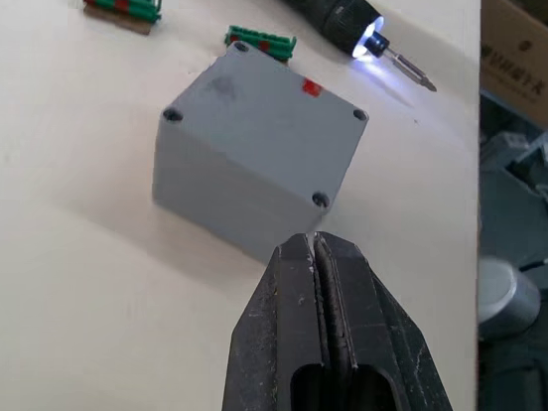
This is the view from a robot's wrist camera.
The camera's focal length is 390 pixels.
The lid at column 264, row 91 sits 0.179 metres from the camera.
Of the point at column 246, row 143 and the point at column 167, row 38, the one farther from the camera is the point at column 167, row 38.
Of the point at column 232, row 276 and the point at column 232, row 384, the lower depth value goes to the point at column 232, row 384.
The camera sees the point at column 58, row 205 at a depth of 0.175 metres.
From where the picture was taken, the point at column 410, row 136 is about 0.295 metres away.
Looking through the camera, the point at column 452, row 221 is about 0.259 metres away.
